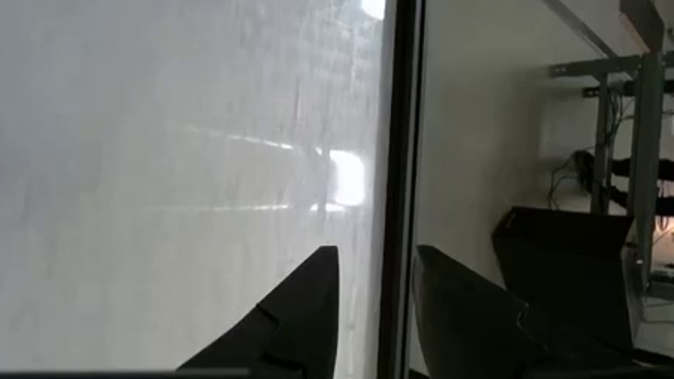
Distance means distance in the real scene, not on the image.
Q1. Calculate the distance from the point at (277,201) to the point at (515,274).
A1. approx. 229.9 cm

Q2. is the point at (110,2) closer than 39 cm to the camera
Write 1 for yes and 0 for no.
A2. 1

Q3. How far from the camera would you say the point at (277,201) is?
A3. approx. 31.5 cm

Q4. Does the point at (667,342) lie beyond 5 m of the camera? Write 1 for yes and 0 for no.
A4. 0

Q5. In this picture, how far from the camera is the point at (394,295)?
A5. approx. 39.5 cm

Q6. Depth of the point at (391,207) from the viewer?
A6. approx. 39.8 cm

